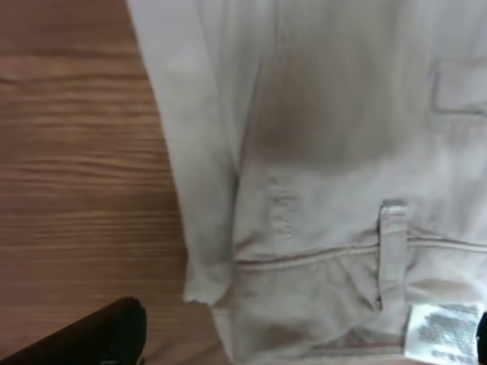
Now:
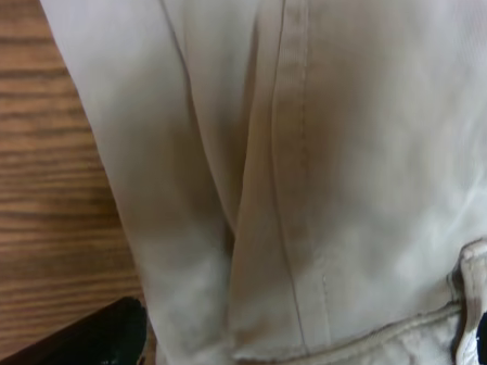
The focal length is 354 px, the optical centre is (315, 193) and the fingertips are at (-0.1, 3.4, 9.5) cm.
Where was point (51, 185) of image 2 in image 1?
[131, 148]
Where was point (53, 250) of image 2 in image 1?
[130, 191]
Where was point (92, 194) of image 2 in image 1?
[155, 156]
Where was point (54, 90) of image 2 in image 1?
[141, 87]
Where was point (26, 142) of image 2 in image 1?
[120, 119]
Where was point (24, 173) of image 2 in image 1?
[115, 139]
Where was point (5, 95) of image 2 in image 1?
[110, 88]
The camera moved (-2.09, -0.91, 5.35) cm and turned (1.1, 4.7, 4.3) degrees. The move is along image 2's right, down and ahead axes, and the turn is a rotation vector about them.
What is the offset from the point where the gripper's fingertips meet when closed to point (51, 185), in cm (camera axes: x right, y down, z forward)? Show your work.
Match in image 1: (131, 148)
Lens distortion: small
Corrected for the turn = (131, 148) rotated by (-1.1, -4.7, -4.3) degrees = (90, 169)
Disparity in x = 90 - 51 = 39 px
Pixels from centre = 90 - 315 = -225 px
Depth = (focal length × move right - pixels from centre × move ahead) / disparity = (354 × (-2.09) - (-225) × 5.35) / 39 = (-739.86 - (-1203.75)) / 39 = 463.89 / 39 = 11.9 cm
Right of the camera = (x - centre x) × depth / focal length = (51 - 315) × 11.9 / 354 = -8.9 cm
Down from the camera = (y - centre y) × depth / focal length = (185 - 193) × 11.9 / 354 = -0.3 cm
Offset = (right, down, depth) - fingertips = (-8.9, -0.3, 11.9) - (-0.1, 3.4, 9.5) = (-8.8, -3.7, 2.4) cm
Between the fingers? no
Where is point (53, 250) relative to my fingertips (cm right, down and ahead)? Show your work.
Match in image 1: (130, 191)
Lens distortion: small
Corrected for the turn = (130, 191) rotated by (-1.1, -4.7, -4.3) degrees = (92, 214)
Disparity in x = 92 - 53 = 39 px
Pixels from centre = 92 - 315 = -223 px
Depth = (focal length × move right - pixels from centre × move ahead) / disparity = (354 × (-2.09) - (-223) × 5.35) / 39 = (-739.86 - (-1193.05)) / 39 = 453.19 / 39 = 11.6 cm
Right of the camera = (x - centre x) × depth / focal length = (53 - 315) × 11.6 / 354 = -8.6 cm
Down from the camera = (y - centre y) × depth / focal length = (250 - 193) × 11.6 / 354 = 1.9 cm
Offset = (right, down, depth) - fingertips = (-8.6, 1.9, 11.6) - (-0.1, 3.4, 9.5) = (-8.5, -1.5, 2.1) cm
Between the fingers? no
